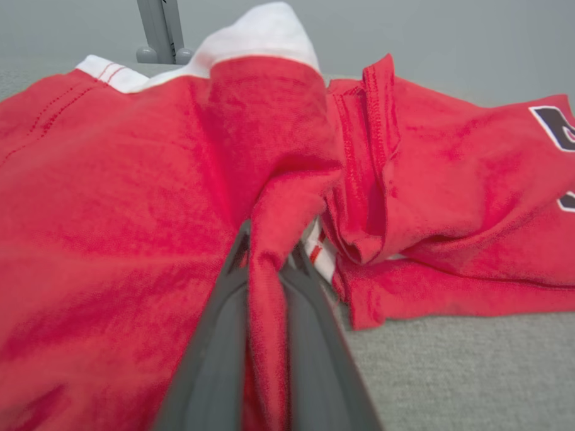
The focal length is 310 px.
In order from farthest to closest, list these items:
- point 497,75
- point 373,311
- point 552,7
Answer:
point 497,75 → point 552,7 → point 373,311

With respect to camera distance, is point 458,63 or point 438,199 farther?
point 458,63

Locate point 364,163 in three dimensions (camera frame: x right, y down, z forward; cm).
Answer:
(4.0, -2.8, 16.3)

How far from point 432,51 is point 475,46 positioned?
0.219ft

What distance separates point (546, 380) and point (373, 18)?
517mm

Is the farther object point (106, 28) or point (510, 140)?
point (106, 28)

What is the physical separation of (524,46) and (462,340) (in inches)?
23.00

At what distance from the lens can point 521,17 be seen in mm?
475

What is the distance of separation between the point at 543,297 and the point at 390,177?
0.100m

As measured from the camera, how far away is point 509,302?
151 millimetres

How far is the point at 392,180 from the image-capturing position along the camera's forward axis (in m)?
0.139

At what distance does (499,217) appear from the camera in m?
0.148

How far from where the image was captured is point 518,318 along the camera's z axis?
0.152 meters

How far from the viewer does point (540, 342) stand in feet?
0.481

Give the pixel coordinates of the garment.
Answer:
[58, 208]

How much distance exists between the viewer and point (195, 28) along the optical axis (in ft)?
1.635

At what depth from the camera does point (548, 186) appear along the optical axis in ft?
0.524

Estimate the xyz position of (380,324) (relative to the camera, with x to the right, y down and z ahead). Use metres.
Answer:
(0.038, 0.045, 0.131)
